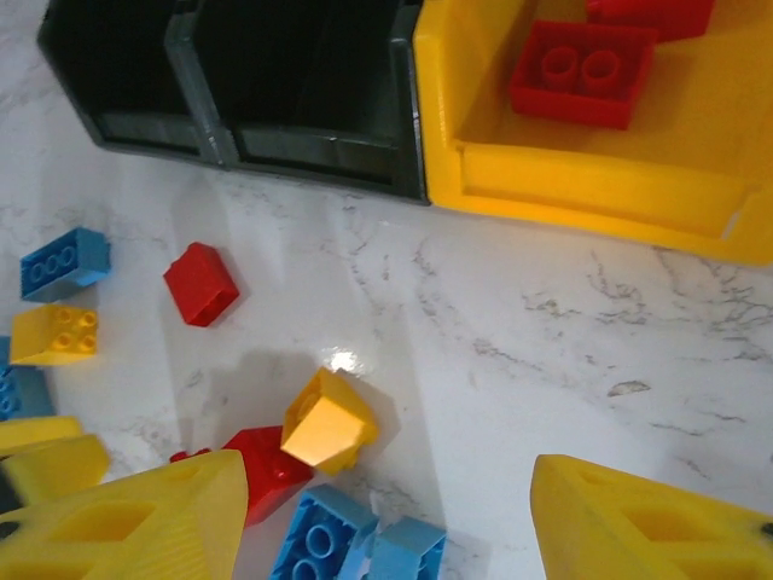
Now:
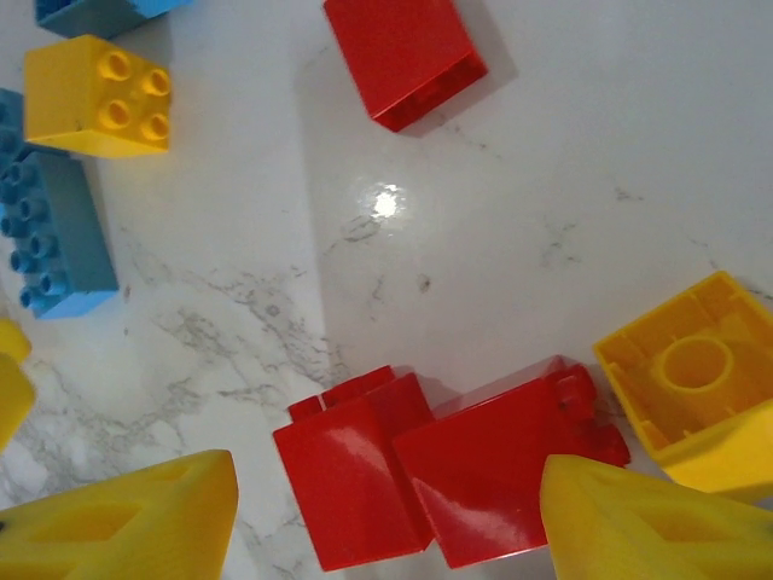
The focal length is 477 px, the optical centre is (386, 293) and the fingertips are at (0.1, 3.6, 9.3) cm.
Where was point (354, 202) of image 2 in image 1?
[190, 366]
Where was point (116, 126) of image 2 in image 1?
[63, 346]
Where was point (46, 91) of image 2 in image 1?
[23, 334]
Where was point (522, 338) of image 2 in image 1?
[267, 418]
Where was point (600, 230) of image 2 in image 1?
[290, 357]
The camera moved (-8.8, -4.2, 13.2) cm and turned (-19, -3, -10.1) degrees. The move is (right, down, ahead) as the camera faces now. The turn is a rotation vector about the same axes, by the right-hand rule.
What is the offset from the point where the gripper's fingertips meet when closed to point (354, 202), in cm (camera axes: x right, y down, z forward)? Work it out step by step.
Same point in image 1: (190, 366)
Lens distortion: small
With the camera's turn undone = (190, 366) rotated by (19, 3, 10.1) degrees = (220, 174)
Disparity in x = 220 - 354 = -134 px
Pixels from centre = 220 - 386 = -166 px
Depth = (focal length * move right - pixels from centre * move ahead) / disparity = (477 * (-8.8) - (-166) * 13.2) / (-134) = (-4197.6 - (-2191.2)) / (-134) = -2006.4 / (-134) = 15.0 cm
Right of the camera = (x - centre x) * depth / focal length = (354 - 386) * 15.0 / 477 = -1.0 cm
Down from the camera = (y - centre y) * depth / focal length = (202 - 293) * 15.0 / 477 = -2.9 cm
From the fingertips = (right, down, depth) - fingertips = (-1.0, -2.9, 15.0) - (0.1, 3.6, 9.3) = (-1.1, -6.5, 5.7) cm
Is that point where the fingertips would close? no
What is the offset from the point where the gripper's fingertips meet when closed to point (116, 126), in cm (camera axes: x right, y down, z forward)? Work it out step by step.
Same point in image 1: (63, 346)
Lens distortion: small, but the point shifts too little to triangulate reliably
Depth ≈ 16.2 cm
Right of the camera ≈ -9.3 cm
Down from the camera ≈ -5.8 cm
From the fingertips = (right, down, depth) - fingertips = (-9.3, -5.8, 16.2) - (0.1, 3.6, 9.3) = (-9.4, -9.4, 6.9) cm
Is that point where the fingertips would close? no
